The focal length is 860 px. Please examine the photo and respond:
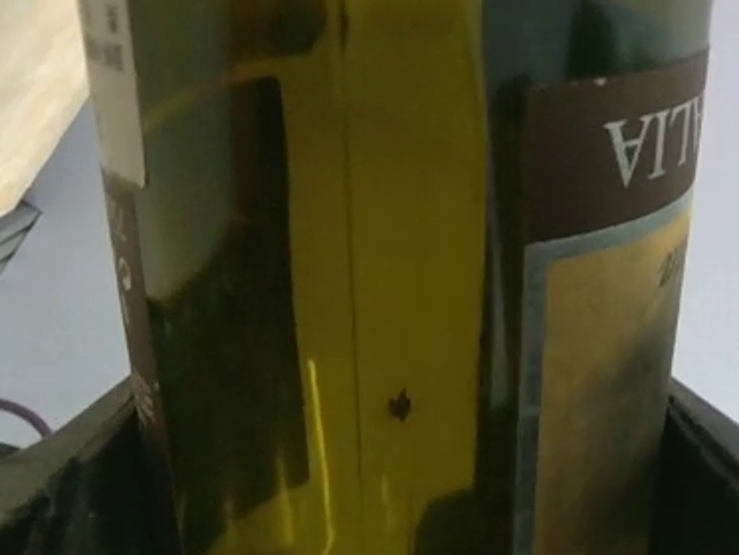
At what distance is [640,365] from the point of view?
0.093 meters

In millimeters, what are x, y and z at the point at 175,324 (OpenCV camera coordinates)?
(-20, 5, 87)

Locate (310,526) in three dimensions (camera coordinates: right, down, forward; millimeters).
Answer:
(-6, 25, 88)

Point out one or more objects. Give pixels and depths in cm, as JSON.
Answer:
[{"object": "brown label", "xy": [593, 385], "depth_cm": 8.7}]

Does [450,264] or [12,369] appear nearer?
[450,264]

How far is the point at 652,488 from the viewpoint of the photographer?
112mm

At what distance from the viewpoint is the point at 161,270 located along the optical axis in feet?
0.283

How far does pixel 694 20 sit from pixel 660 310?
0.101ft

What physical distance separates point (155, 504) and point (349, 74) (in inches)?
2.48

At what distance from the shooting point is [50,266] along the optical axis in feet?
2.333

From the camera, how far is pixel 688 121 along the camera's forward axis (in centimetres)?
8.5

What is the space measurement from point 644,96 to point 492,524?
4.5 cm

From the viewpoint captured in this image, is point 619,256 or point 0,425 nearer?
point 619,256

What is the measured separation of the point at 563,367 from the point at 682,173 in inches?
0.94

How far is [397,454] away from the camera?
0.274 ft

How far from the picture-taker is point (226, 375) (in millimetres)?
86

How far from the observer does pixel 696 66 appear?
3.29 inches
